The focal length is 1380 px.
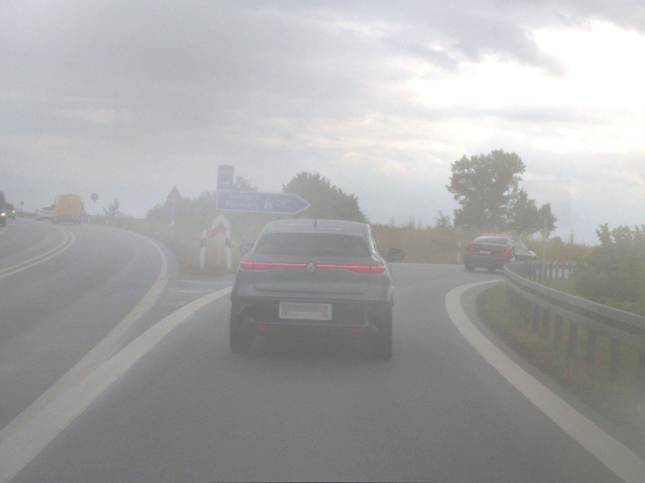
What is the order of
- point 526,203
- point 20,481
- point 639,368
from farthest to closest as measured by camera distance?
point 526,203 → point 639,368 → point 20,481

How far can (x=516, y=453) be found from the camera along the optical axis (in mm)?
9037

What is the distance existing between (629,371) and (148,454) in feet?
22.2

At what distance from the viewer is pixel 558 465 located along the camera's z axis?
8.67 metres

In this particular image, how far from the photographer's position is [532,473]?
830 cm

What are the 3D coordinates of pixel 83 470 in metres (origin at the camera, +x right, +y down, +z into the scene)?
(-1.38, 1.32, 7.99)

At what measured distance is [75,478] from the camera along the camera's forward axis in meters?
7.86

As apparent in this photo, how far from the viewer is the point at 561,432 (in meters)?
10.1

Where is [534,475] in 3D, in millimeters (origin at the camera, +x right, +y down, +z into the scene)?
(1296, 1422, 8454)

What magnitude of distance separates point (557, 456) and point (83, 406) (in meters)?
3.80

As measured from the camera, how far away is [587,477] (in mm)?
8446

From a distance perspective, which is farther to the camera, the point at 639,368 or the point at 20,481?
the point at 639,368

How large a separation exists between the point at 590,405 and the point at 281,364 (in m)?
3.41

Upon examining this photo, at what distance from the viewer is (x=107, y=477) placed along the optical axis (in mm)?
7756

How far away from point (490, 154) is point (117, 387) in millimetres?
25567

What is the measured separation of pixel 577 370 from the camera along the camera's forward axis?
14.9m

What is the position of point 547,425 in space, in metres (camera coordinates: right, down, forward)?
(1.69, 1.37, 10.41)

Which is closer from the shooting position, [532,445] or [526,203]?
[532,445]

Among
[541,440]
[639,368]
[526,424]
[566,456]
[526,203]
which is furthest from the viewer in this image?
[526,203]

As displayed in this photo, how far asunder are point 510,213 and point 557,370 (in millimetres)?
21729

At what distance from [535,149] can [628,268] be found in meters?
3.88

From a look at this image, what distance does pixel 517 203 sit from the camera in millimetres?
36336

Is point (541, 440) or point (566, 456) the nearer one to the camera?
point (566, 456)
